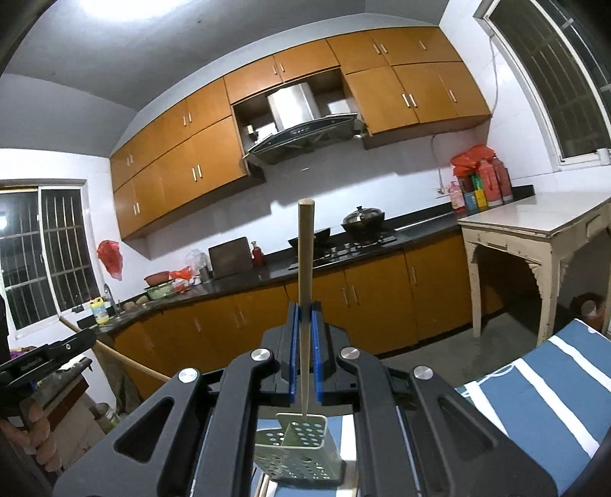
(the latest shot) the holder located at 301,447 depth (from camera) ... 0.21 m
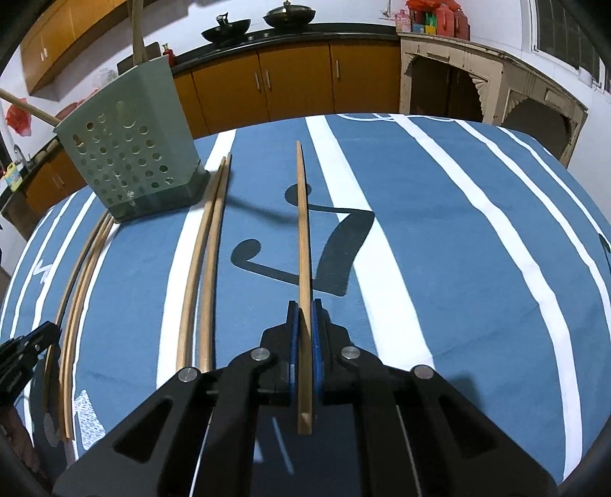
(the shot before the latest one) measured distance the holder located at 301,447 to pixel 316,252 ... 1.43 m
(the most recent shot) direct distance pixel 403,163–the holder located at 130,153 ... 0.27 m
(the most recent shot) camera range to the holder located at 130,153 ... 0.15 m
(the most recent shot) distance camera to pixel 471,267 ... 0.14 m
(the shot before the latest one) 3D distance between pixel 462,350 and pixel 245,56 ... 2.84 m
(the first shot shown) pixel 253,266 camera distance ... 2.05 m
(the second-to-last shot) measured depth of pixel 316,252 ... 1.63 m
